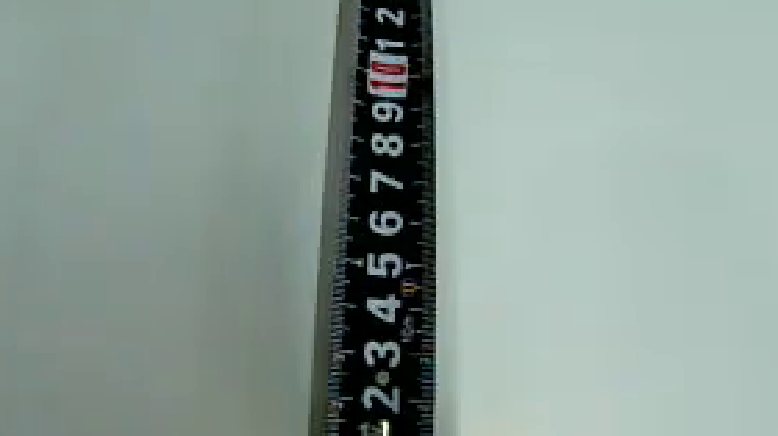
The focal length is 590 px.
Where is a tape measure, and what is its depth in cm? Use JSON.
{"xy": [382, 292], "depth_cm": 12.1}
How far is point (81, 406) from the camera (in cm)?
12.7
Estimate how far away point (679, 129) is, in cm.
15.3
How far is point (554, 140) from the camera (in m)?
0.152
